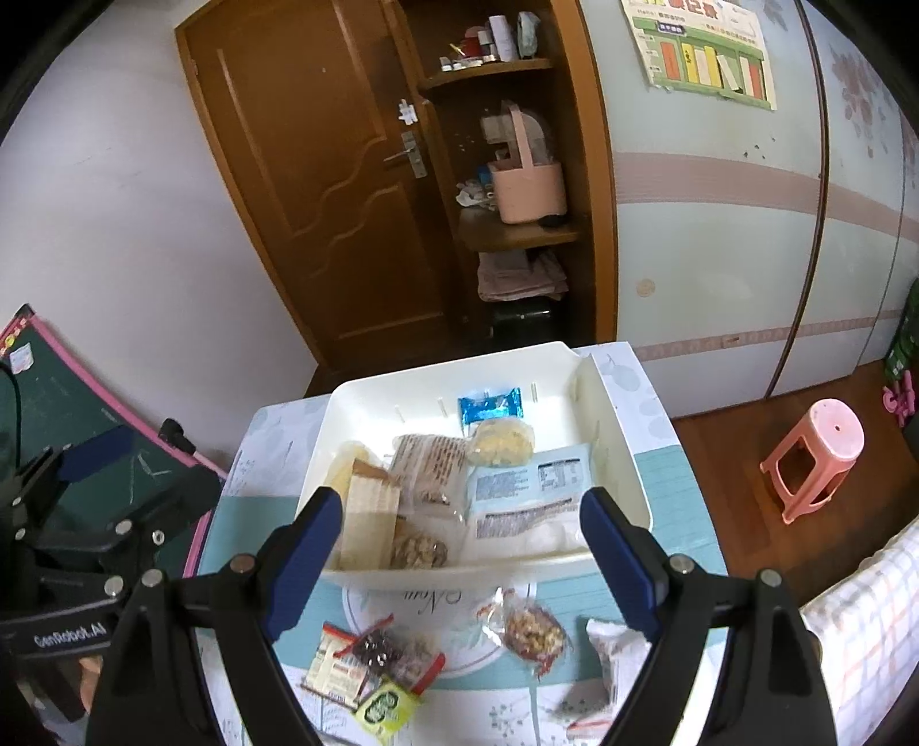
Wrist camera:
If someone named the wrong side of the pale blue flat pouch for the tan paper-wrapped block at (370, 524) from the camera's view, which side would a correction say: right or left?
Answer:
left
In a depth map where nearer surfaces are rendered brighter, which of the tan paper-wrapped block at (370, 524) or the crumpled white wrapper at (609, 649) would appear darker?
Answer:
the tan paper-wrapped block
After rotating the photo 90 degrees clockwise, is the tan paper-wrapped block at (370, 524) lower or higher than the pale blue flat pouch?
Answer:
higher
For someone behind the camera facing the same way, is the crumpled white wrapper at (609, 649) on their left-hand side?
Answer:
no
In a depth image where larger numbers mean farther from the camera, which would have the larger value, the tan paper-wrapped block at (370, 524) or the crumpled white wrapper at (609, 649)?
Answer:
the tan paper-wrapped block
